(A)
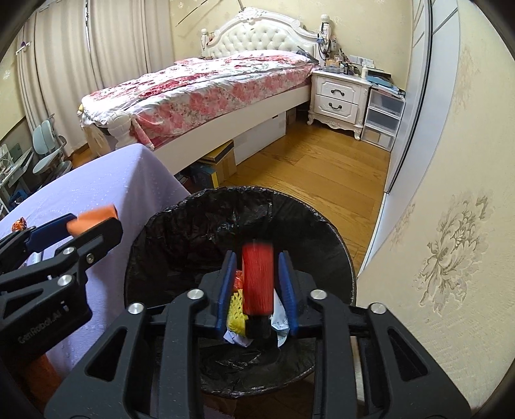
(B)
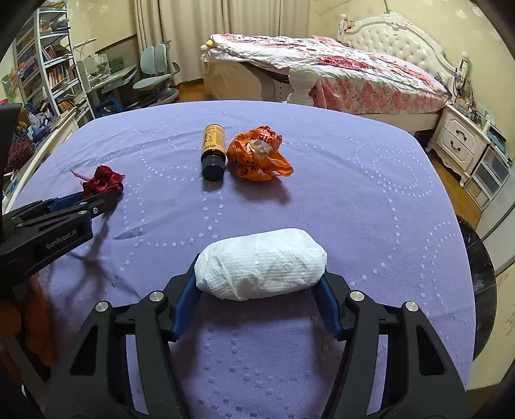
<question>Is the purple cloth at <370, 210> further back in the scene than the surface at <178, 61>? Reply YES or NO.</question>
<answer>NO.</answer>
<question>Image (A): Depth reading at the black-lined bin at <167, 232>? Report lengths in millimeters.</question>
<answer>Around 264 millimetres.</answer>
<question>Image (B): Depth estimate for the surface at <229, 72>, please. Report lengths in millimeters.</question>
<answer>Around 1133 millimetres.</answer>
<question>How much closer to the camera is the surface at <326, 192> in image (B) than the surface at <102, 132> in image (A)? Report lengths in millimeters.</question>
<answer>442 millimetres.</answer>
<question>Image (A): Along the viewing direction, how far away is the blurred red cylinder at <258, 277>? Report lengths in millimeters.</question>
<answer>Around 110 millimetres.</answer>
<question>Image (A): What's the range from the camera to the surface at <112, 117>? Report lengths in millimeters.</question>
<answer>Around 487 millimetres.</answer>
